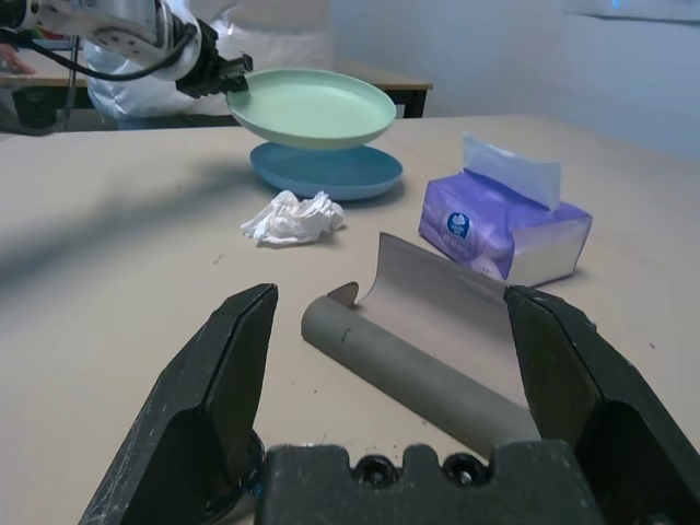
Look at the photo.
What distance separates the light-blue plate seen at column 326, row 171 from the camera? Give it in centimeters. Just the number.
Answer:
54.5
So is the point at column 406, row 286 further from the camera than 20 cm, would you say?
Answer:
Yes.
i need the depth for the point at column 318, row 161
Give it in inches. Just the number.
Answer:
22.4
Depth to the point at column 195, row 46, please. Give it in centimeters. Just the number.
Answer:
40.1
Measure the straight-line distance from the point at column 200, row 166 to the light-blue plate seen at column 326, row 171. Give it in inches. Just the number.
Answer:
6.1
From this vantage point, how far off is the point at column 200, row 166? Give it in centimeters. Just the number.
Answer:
53.1
